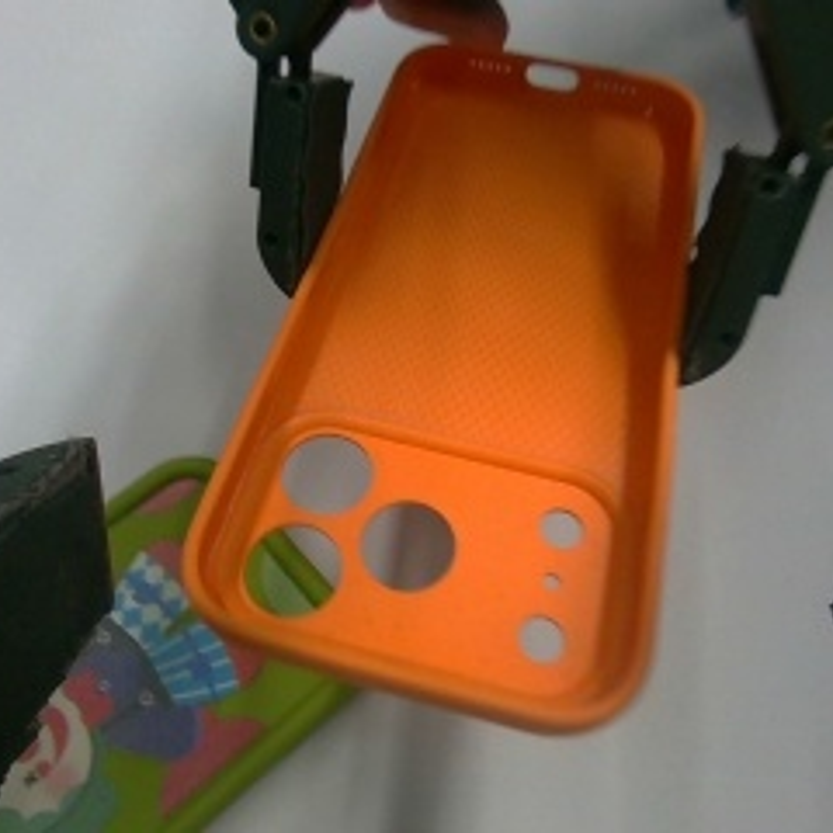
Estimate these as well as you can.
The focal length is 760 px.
1. Swinging the camera right or left: which one points it more at the green cartoon-printed phone case at pixel 178,713?
A. right
B. left
B
2. With the gripper at the image centre, which of its sides is more likely to bump the green cartoon-printed phone case at pixel 178,713, left or right?
A. left
B. right
A
